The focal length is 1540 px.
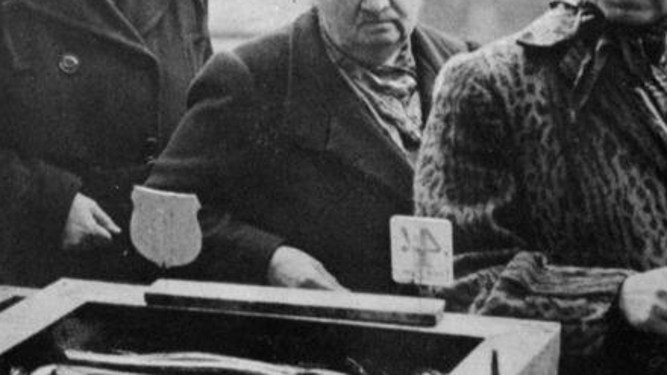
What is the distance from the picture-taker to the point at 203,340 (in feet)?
8.66

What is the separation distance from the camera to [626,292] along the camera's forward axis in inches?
102

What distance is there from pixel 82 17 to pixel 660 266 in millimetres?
1127

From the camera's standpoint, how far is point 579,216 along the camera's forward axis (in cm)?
258

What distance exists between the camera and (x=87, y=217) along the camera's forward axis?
2.87m

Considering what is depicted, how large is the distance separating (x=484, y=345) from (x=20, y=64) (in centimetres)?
103

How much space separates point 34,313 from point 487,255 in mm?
783

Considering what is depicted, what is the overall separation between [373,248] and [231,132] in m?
0.34

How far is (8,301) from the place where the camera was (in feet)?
9.38

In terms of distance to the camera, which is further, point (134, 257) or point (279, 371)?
point (134, 257)

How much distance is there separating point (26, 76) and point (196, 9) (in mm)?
342

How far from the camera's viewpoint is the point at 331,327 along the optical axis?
2598 mm

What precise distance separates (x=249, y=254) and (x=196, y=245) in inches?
4.1

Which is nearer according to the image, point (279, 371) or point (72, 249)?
point (279, 371)

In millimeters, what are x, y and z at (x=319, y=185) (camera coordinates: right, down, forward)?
(-27, -3, 2816)

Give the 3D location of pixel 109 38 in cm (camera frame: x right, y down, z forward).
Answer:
(-42, -28, 284)

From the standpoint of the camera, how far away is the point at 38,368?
2.51 m

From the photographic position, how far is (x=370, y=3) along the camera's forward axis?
2.77m

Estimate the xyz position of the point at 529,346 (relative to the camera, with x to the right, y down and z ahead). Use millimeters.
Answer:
(304, 246, 2442)

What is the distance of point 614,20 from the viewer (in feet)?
8.41
